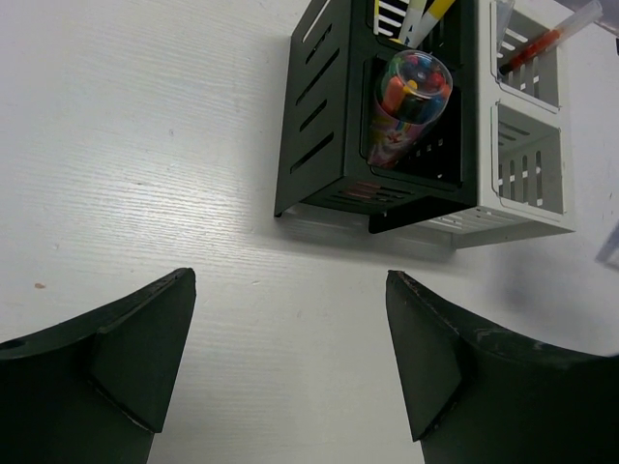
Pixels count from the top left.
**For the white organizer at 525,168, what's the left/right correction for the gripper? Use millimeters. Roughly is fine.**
right 204 mm

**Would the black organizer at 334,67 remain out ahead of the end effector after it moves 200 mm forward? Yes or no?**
no

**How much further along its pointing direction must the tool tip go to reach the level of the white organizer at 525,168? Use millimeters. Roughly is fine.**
~180 mm

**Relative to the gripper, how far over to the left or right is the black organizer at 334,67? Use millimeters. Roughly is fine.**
right 26 mm

